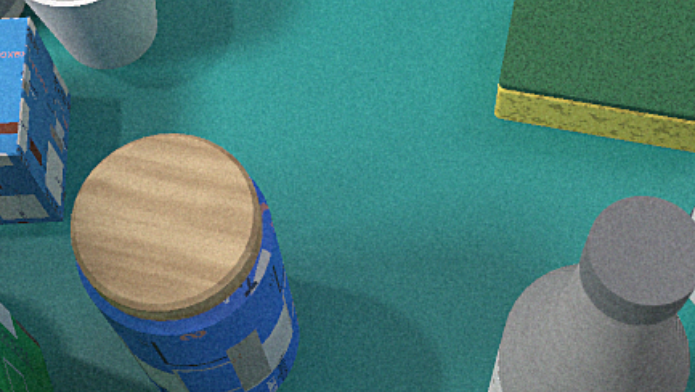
**Question:** Please report the distance between the lens and the bottle at (593, 359). Give it in centimeters.
**Answer:** 36.0

**Question:** how far away is the spot at (421, 352) from the camera in this shot
Give it in centimeters.
**Answer:** 54.6

**Question:** What depth would a depth sensor at the camera report for the spot at (212, 272), in centimeters?
**Answer:** 40.7

**Question:** Camera distance of the spot at (95, 326), in centimeters?
**Answer:** 55.6

